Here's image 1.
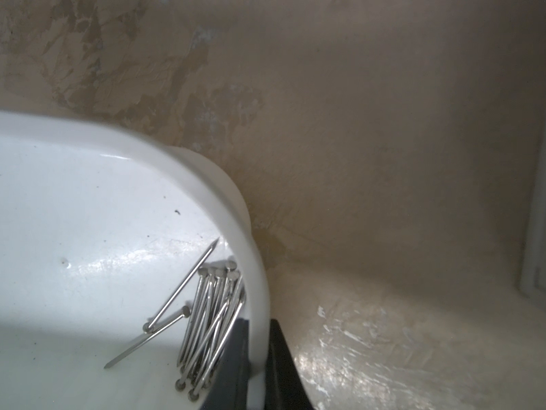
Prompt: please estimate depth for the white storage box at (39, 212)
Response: It's 12.4cm away.

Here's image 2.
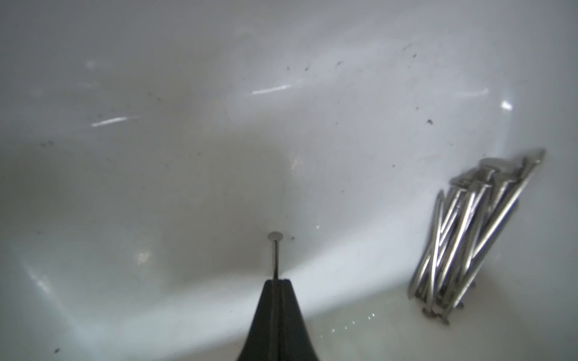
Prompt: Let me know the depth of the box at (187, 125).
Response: Close to 7.6cm.

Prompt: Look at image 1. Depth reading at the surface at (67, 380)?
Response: It's about 13.6cm away.

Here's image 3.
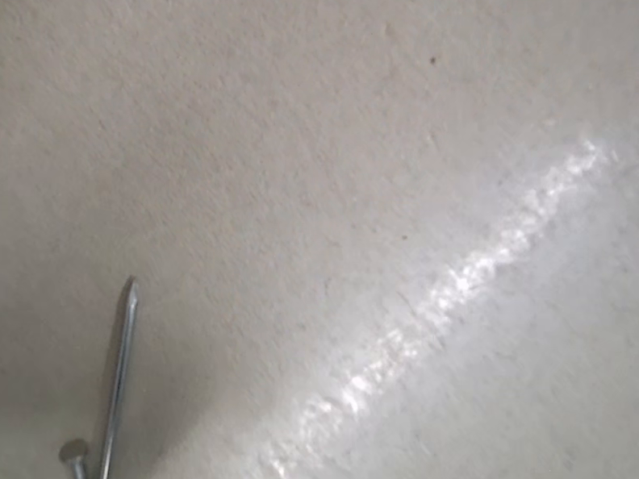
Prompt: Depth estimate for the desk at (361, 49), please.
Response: Somewhere near 11.9cm.

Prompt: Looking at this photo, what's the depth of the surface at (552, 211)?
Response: About 13.4cm from the camera.

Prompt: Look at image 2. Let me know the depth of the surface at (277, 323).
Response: Roughly 6.6cm from the viewpoint.

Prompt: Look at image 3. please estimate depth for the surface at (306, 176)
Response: Its depth is about 12.1cm.

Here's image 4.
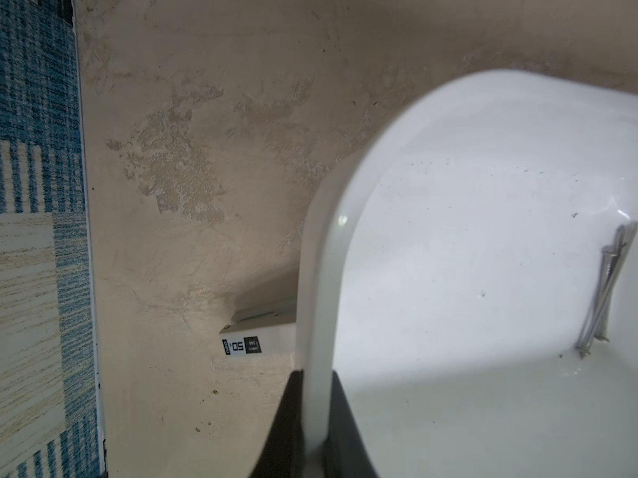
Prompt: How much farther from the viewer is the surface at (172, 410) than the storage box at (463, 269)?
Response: Roughly 14.7cm farther from the camera.

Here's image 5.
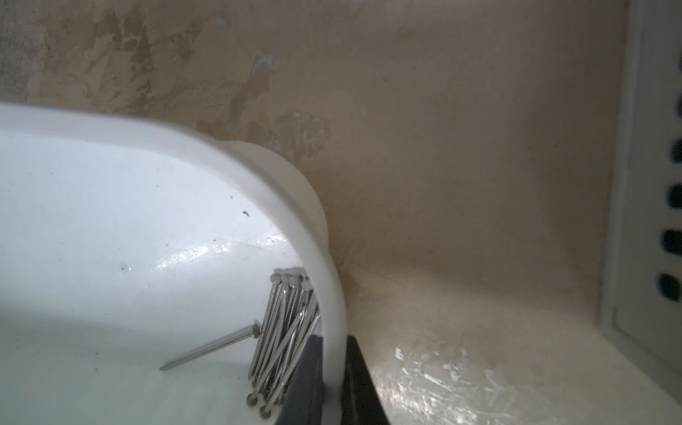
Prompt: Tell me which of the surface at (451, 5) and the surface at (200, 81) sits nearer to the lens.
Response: The surface at (451, 5), I think.

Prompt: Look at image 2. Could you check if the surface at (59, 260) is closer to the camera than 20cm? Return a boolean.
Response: true

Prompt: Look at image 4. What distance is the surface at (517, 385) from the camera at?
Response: Maybe 16.9cm.

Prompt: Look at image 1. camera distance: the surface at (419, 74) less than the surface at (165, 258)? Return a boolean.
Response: true

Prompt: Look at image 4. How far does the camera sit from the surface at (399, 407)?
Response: Maybe 14.9cm.

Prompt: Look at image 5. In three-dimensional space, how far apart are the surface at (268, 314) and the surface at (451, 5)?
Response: About 17.0cm apart.

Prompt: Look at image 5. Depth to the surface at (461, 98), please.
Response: 11.9cm, roughly.

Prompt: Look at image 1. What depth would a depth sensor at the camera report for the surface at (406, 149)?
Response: 11.3cm, roughly.

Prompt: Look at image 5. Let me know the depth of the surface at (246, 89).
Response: 16.4cm, roughly.

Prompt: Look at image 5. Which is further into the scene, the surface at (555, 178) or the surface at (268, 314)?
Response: Probably the surface at (268, 314).

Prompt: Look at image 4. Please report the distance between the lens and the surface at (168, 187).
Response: Depth: 26.3cm.

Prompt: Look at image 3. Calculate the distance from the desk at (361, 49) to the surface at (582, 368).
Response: It's about 8.5cm.

